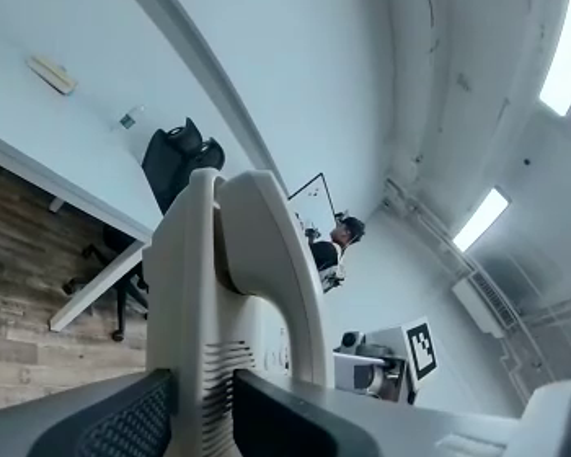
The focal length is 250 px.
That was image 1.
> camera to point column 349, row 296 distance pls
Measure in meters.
4.07 m
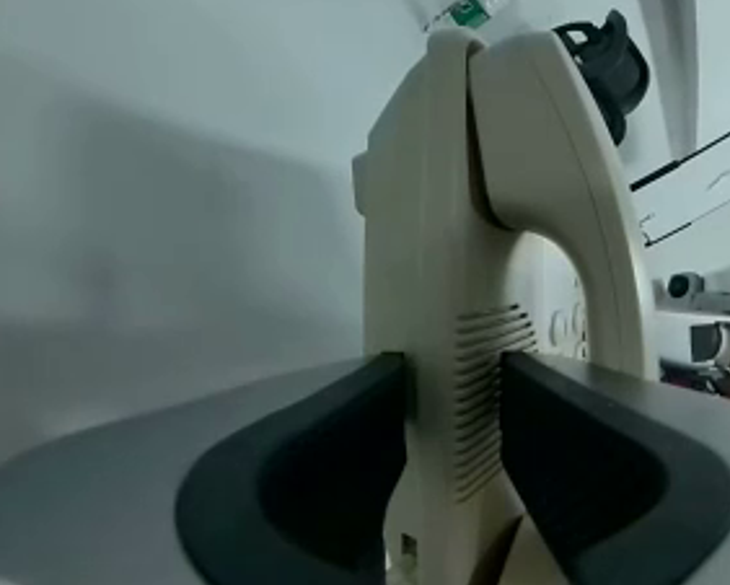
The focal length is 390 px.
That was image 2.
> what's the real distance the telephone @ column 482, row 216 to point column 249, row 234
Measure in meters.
0.17 m
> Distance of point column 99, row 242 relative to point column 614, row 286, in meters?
0.20 m
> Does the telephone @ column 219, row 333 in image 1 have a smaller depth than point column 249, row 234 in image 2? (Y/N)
Y
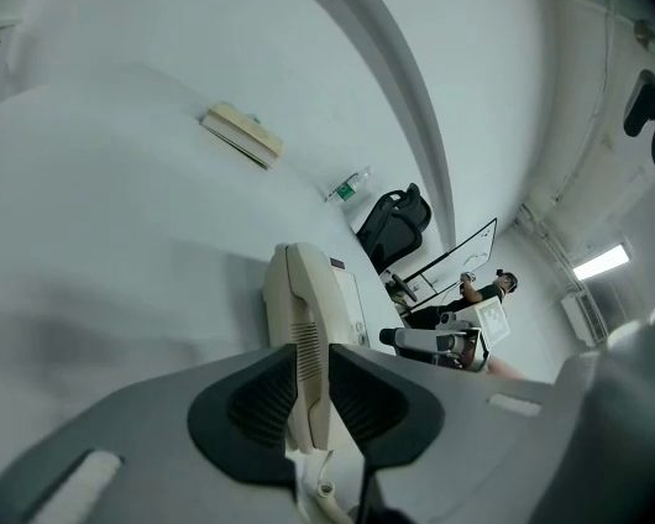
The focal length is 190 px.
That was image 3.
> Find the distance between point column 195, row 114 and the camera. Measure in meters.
0.33 m
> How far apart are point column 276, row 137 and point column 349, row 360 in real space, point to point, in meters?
0.64 m
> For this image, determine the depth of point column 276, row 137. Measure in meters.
0.51 m
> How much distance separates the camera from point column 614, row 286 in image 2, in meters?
0.09 m
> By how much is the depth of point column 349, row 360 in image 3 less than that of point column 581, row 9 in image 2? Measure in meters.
0.84 m
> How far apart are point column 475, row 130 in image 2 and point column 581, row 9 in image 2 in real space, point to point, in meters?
1.38 m
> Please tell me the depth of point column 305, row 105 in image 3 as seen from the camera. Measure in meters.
0.69 m
